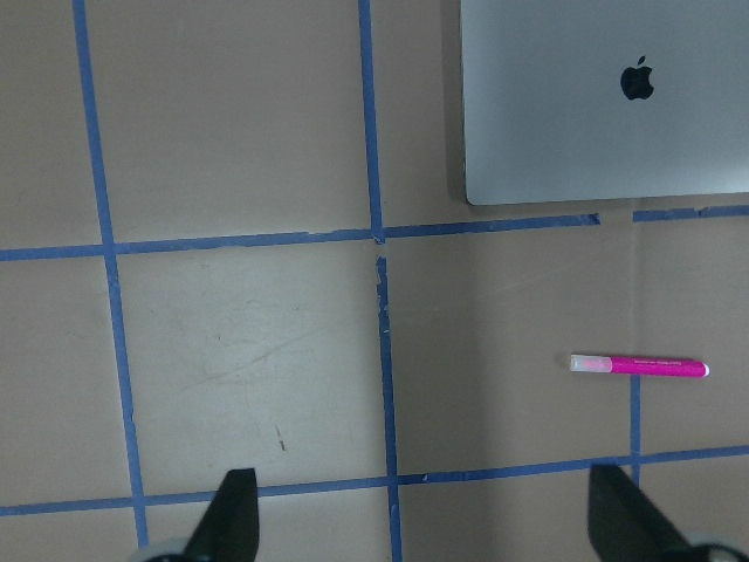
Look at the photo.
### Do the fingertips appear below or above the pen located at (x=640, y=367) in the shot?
Below.

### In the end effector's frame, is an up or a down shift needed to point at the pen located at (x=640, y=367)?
Down.

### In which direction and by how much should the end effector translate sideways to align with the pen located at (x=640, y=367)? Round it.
0.24 m to the right.

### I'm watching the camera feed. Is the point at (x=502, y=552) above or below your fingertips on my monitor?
Below.

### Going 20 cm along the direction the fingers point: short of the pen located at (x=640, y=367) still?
Yep.

